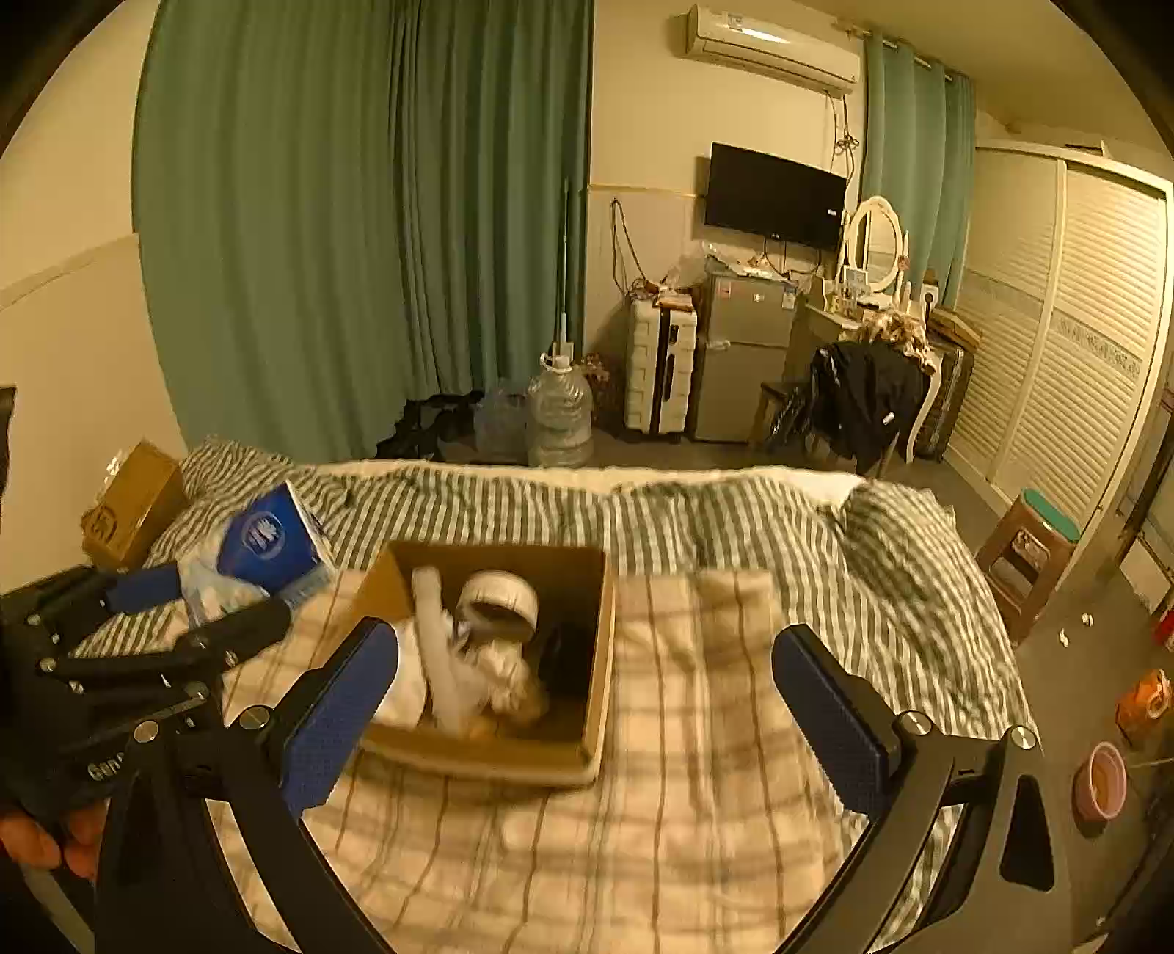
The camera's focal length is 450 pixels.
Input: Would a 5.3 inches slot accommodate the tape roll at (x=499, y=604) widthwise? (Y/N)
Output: Y
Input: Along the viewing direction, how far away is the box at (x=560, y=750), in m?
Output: roughly 0.245 meters
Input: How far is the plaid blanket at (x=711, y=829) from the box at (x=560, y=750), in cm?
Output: roughly 15.3 centimeters
